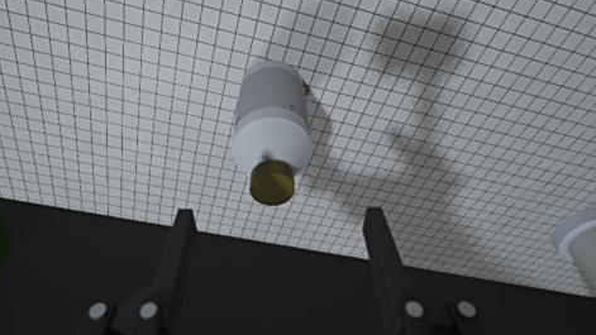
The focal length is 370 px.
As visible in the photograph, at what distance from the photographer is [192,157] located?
390mm

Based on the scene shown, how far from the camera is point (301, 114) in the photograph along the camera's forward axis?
27.5 cm

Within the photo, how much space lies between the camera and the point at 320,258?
5.072 ft

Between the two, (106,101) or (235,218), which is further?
(235,218)

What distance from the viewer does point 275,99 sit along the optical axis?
272 millimetres

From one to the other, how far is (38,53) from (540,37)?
435 mm

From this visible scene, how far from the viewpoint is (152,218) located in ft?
1.469

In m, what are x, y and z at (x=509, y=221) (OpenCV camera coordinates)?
(0.265, 0.068, 0.487)

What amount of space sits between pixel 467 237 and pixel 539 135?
0.164 m

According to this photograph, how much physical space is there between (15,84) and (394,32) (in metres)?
0.345

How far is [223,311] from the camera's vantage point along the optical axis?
1.789 m

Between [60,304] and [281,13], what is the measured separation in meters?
1.942

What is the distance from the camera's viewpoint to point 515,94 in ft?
1.195

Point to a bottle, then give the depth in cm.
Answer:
(272,130), 25.0 cm

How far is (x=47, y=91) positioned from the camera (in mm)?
329

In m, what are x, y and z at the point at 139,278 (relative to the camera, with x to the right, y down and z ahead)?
(-0.700, 0.489, 1.580)
